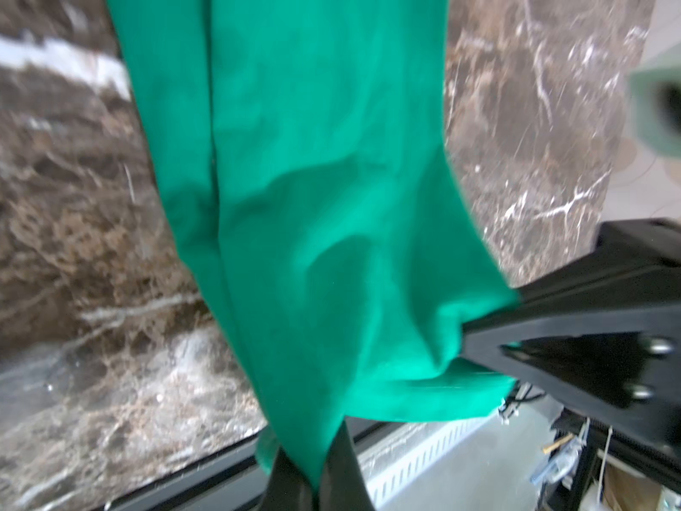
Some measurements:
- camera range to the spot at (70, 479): 0.105 metres
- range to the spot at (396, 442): 0.247 metres
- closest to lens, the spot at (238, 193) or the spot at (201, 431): the spot at (238, 193)
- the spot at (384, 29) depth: 0.150 metres
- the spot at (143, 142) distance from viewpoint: 0.099 metres
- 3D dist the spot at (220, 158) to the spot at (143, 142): 0.027 metres
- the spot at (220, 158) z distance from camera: 0.111 metres
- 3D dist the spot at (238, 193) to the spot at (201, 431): 0.112 metres
